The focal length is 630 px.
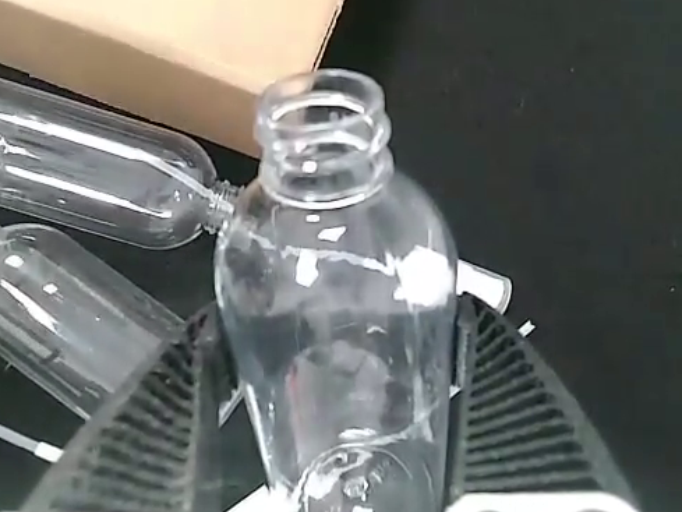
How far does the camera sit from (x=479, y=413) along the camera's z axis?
10.1cm

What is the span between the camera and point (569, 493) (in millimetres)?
84

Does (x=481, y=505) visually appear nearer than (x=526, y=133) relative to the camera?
Yes

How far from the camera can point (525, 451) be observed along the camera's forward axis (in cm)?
9.3

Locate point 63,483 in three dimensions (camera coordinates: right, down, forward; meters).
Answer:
(-0.037, 0.030, 0.086)

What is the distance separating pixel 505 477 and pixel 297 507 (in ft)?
0.19

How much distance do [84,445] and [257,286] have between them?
0.123 feet

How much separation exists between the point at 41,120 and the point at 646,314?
0.805 feet

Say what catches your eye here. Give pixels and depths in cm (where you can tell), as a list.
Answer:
- clear uncapped bottle (329,246)
- box-side bottle (60,156): 21.5 cm

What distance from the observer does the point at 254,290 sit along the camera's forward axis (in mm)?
114

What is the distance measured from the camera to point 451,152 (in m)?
0.28

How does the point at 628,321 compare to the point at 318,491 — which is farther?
the point at 628,321

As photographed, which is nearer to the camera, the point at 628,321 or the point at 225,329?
the point at 225,329

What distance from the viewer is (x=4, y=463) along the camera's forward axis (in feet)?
0.70

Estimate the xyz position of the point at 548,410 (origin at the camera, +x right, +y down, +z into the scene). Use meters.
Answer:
(0.032, 0.024, 0.099)

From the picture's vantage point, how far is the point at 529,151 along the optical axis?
28.1 centimetres

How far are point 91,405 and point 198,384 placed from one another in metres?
0.12

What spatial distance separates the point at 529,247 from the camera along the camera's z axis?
0.878 ft
